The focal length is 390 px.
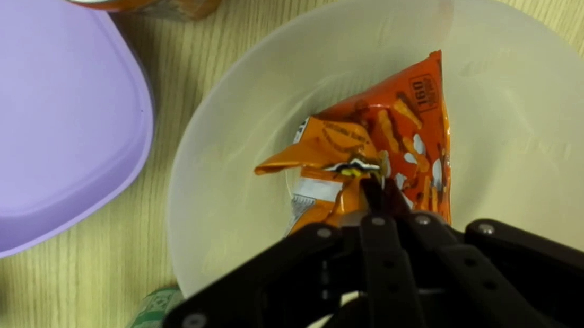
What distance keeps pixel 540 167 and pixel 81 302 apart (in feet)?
1.022

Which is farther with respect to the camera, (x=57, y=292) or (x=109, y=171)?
(x=57, y=292)

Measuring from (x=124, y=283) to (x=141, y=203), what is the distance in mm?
64

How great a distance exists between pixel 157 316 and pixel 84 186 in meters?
0.095

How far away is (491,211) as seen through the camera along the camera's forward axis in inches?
9.53

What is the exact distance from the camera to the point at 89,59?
23.2cm

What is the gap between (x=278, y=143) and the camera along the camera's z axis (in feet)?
0.772

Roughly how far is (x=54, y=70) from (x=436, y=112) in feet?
0.711

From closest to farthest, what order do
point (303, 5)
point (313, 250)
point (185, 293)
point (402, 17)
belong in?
point (313, 250) < point (402, 17) < point (185, 293) < point (303, 5)

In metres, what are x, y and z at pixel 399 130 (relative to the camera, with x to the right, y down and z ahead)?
(0.048, -0.015, 0.171)

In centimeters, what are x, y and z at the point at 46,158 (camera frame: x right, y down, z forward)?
(-15.4, -0.4, 25.1)

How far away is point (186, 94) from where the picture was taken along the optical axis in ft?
0.783

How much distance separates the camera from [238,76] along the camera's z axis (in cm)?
14.9

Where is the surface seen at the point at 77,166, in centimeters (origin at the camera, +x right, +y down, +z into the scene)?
(-13.6, 0.2, 25.2)

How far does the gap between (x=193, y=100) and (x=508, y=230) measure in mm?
187

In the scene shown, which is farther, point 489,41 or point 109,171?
point 109,171

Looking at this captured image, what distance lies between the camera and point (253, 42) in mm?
229

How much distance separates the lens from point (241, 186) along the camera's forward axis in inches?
8.54

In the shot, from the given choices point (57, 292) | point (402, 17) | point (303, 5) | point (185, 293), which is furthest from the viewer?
point (57, 292)

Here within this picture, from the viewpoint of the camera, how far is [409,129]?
17.0 cm

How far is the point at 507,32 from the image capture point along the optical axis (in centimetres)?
14.9

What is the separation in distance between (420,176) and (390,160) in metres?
0.015

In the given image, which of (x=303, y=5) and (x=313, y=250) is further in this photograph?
(x=303, y=5)
